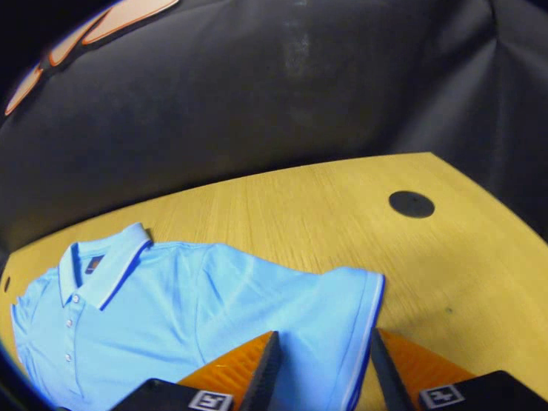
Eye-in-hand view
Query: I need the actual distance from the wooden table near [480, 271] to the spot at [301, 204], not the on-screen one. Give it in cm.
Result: 19.7
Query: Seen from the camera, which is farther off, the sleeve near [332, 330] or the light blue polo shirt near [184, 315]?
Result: light blue polo shirt
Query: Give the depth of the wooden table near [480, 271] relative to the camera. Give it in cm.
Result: 13.8
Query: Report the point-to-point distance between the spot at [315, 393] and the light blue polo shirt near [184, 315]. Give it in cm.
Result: 11.6
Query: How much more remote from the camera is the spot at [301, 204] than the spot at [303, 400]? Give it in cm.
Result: 16.5
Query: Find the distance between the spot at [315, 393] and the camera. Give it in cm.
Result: 9.4
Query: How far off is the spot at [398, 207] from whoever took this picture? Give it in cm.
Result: 22.7
